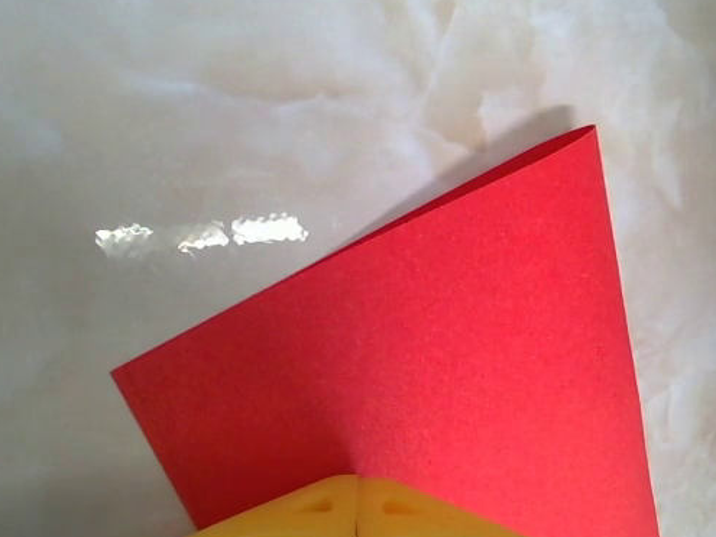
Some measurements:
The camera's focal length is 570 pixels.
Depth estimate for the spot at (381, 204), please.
3.5 in
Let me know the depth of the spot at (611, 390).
5.1 in
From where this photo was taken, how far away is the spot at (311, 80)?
3.1 in
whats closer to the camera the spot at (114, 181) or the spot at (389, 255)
The spot at (114, 181)
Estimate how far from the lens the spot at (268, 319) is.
3.1 in
